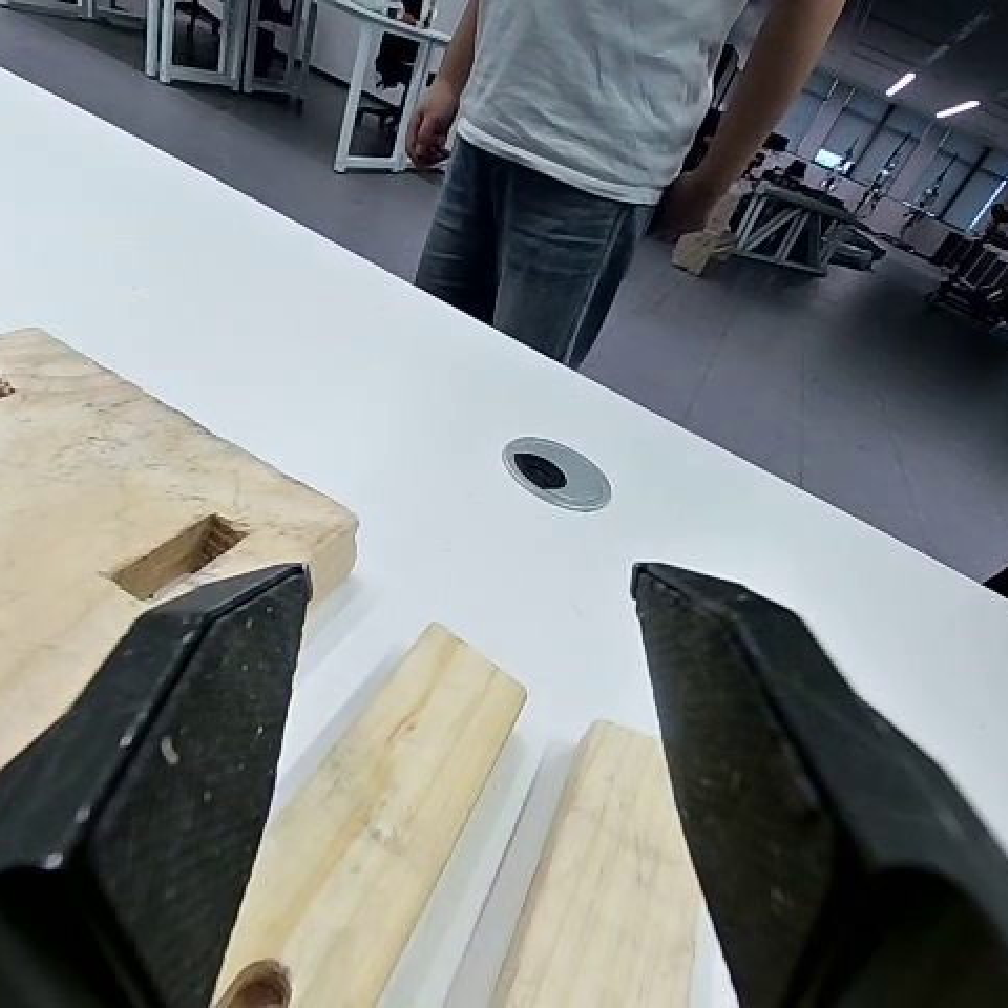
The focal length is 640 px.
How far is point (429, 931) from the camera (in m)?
0.147
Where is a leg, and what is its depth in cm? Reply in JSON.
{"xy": [565, 240], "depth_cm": 90.7}
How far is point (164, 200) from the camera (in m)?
0.415
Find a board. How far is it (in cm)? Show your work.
Position in the image: (351, 855)
Edge pixels: (295, 798), (440, 870)
Span in pixels = sqrt((440 - 295)^2 + (870 - 798)^2) = 162 px
Actual span: about 3.4 cm
Depth = focal length * actual span / span in pixels = 640 * 3.4 / 162 = 13.4 cm
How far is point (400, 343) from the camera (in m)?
0.373
